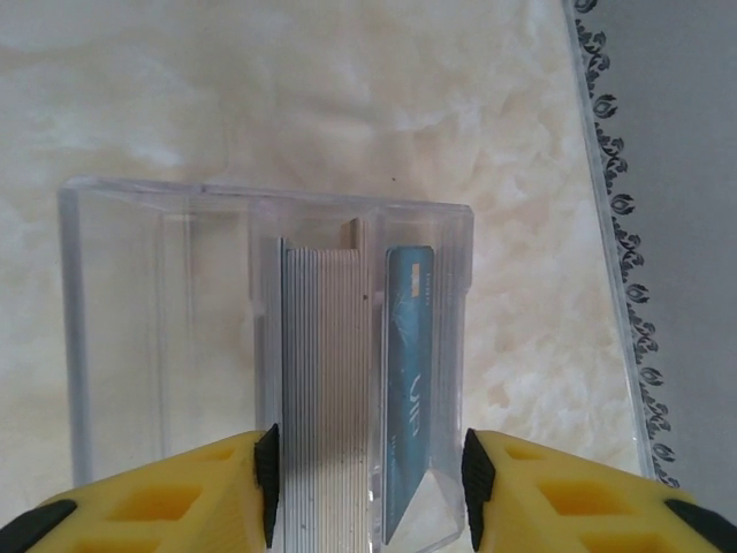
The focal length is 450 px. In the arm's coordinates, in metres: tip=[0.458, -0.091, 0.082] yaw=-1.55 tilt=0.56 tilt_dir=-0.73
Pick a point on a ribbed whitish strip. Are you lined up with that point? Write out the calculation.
Ribbed whitish strip: pixel (328, 393)
Spot straight below the gripper: (351, 432)
Gap right in the image ≈ -0.005 m
Gap up in the image ≈ 0.010 m
Image right, in the arm's axes = (cos(yaw), sin(yaw)) = (cos(-1.55), sin(-1.55)) = (0.021, -1.000)
Image up, in the arm's axes = (-sin(yaw), cos(yaw)) = (1.000, 0.021)
Move = gap right × image right + gap up × image up = -0.005 × (0.021, -1.000) + 0.010 × (1.000, 0.021) = (0.010, 0.005) m
Target = tip + move = (0.458, -0.091) + (0.010, 0.005) = (0.468, -0.086) m
Distance to move = √(0.010² + 0.005²) = 0.011 m
Lined up (within 0.02 m)? 0.011 < 0.02, so yes
